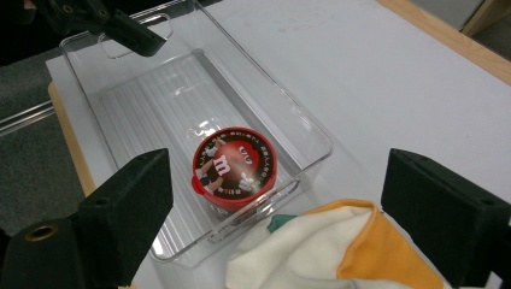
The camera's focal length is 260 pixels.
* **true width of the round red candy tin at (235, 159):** 6.6cm.
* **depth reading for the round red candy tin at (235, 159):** 19.8cm.
